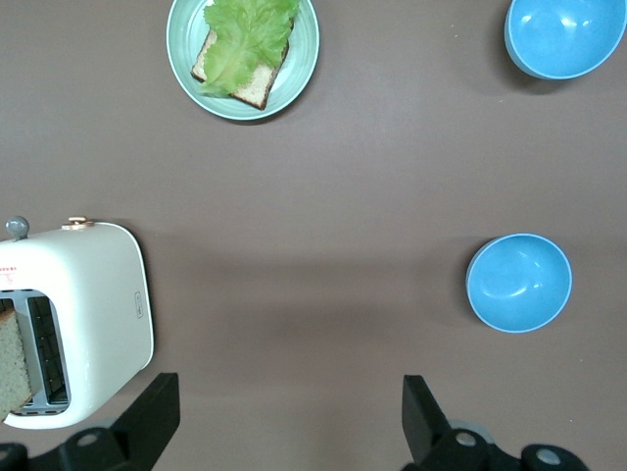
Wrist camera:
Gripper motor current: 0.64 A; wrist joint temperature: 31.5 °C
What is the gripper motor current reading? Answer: The gripper motor current is 0.64 A.
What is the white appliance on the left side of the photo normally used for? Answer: Toasting bread
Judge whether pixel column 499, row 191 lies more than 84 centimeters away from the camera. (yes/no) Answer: No.
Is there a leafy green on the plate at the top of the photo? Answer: Yes, there is.
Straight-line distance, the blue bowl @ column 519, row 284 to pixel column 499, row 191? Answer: 13.6 centimeters.
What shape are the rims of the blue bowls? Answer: The rims of the blue bowls are round.
